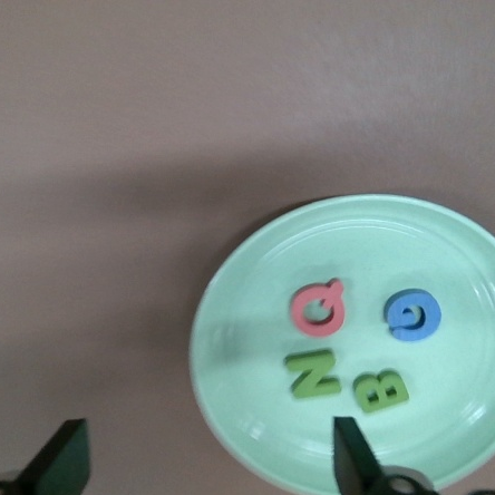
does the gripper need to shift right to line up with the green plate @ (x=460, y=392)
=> yes
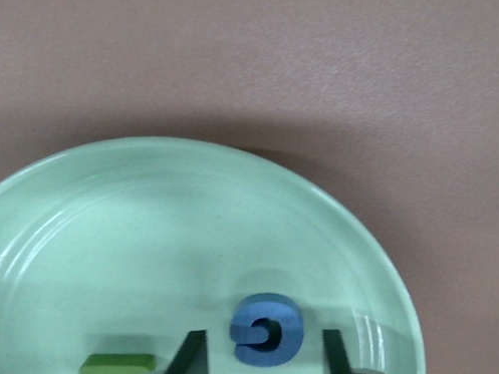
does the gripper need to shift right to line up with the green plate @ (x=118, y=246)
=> no
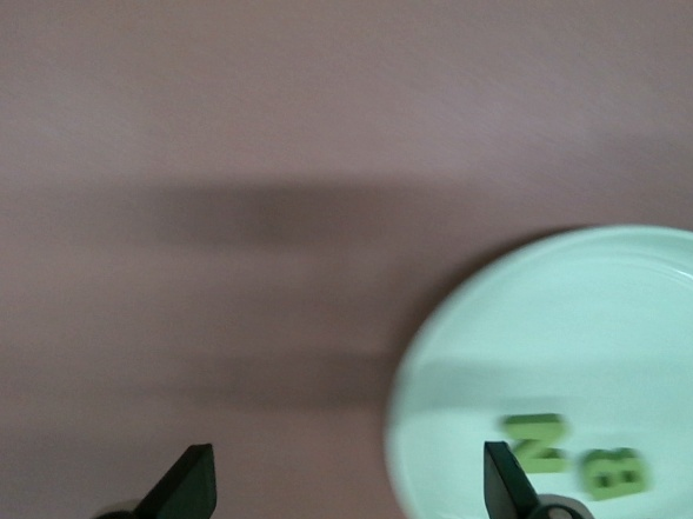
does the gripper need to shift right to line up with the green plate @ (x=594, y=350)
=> yes
